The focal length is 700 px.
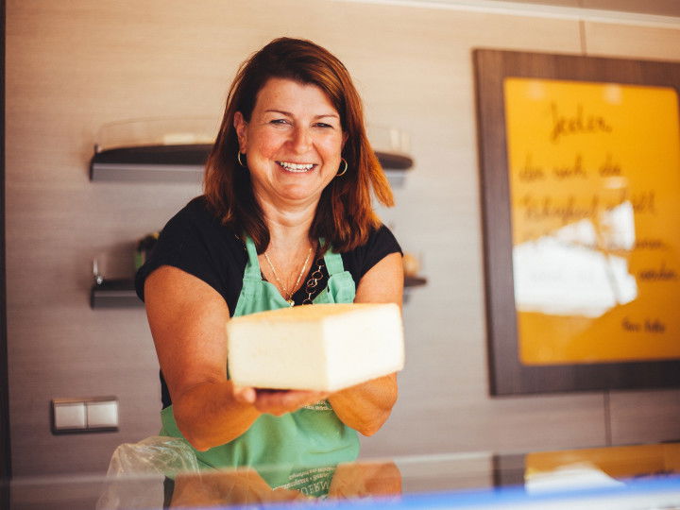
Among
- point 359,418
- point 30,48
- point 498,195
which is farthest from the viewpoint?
point 498,195

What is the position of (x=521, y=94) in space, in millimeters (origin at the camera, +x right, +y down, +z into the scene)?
(513, -452, 1979)

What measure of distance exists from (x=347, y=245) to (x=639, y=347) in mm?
1325

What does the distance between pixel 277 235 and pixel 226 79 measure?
803mm

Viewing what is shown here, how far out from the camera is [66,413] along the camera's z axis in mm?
1624

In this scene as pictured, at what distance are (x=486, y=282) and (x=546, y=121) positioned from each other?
499mm

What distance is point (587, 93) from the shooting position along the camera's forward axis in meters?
2.05

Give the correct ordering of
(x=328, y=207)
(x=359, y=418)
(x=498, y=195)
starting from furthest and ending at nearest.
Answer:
(x=498, y=195), (x=328, y=207), (x=359, y=418)

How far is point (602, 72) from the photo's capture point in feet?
6.75

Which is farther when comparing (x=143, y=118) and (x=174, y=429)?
(x=143, y=118)

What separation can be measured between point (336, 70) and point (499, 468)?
60 cm

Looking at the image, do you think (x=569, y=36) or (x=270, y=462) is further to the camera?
(x=569, y=36)

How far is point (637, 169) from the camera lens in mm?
2082

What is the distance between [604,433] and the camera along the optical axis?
2.01 m

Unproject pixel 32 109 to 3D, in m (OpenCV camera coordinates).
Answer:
(-0.71, -0.34, 1.63)

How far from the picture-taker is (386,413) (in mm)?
958

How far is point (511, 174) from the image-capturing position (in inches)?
76.9

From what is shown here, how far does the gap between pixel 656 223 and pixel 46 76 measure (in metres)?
1.72

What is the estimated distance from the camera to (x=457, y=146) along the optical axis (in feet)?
6.32

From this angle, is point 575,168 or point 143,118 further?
point 575,168

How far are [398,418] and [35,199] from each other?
3.42ft

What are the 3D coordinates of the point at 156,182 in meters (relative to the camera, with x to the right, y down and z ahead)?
(-0.44, -0.17, 1.69)

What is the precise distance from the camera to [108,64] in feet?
5.53
